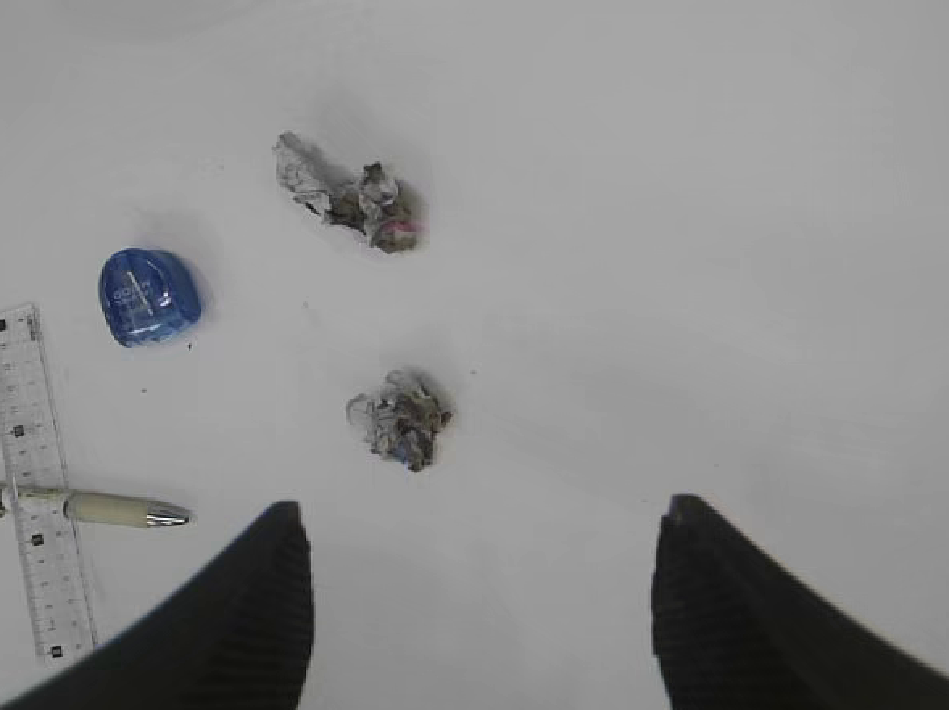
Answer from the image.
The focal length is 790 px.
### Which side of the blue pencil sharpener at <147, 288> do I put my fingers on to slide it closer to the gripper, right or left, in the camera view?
Left

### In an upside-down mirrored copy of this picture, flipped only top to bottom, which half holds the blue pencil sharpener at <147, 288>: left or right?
Left

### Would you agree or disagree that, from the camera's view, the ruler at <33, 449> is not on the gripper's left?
Disagree

